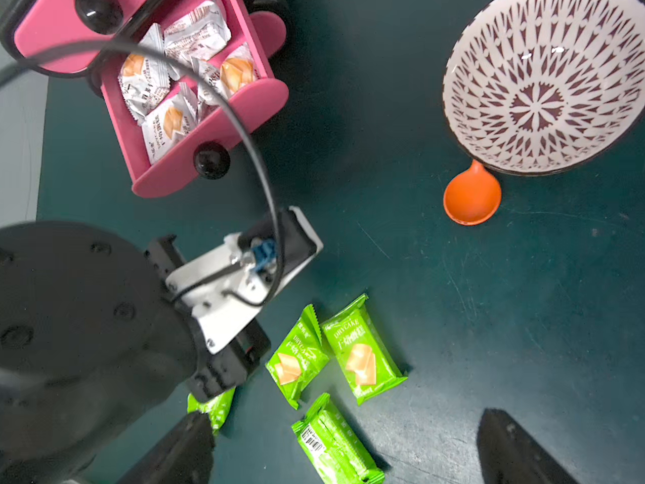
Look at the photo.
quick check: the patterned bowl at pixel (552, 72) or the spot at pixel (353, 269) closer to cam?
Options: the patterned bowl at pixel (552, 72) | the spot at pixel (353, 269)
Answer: the patterned bowl at pixel (552, 72)
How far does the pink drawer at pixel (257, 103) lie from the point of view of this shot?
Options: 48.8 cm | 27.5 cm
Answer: 27.5 cm
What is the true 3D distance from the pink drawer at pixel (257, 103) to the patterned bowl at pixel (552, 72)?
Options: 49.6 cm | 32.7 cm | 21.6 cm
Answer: 21.6 cm
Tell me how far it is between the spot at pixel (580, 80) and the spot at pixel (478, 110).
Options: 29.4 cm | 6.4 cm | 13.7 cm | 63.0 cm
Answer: 6.4 cm
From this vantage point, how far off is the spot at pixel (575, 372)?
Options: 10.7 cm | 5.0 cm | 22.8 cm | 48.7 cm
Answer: 22.8 cm
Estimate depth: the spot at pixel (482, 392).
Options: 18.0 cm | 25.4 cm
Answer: 25.4 cm
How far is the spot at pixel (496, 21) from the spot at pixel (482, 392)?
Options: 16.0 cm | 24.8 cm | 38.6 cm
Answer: 24.8 cm
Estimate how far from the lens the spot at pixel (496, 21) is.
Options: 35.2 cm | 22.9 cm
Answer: 22.9 cm
